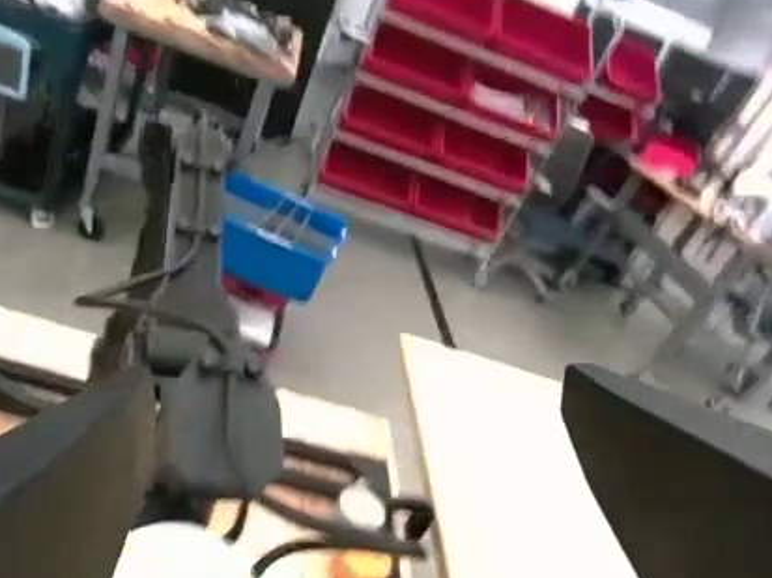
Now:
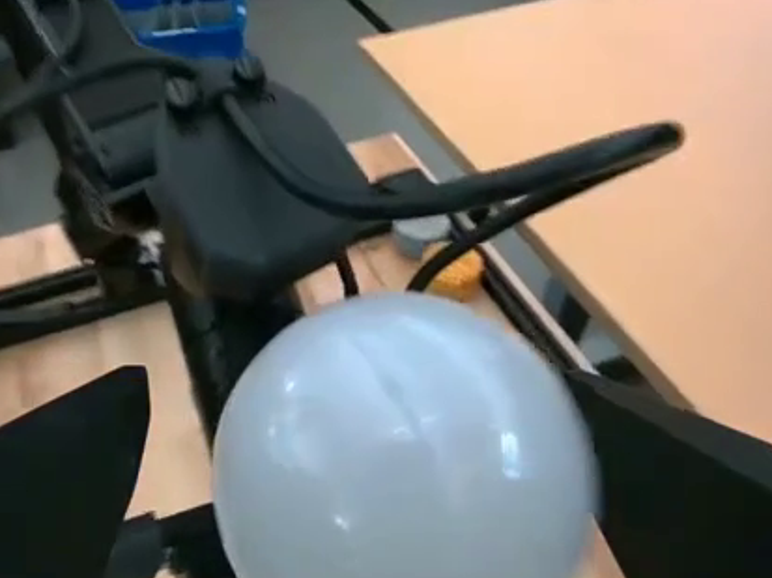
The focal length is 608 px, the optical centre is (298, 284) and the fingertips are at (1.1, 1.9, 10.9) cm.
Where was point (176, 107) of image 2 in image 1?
[203, 364]
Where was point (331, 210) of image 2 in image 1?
[238, 477]
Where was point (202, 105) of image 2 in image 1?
[218, 370]
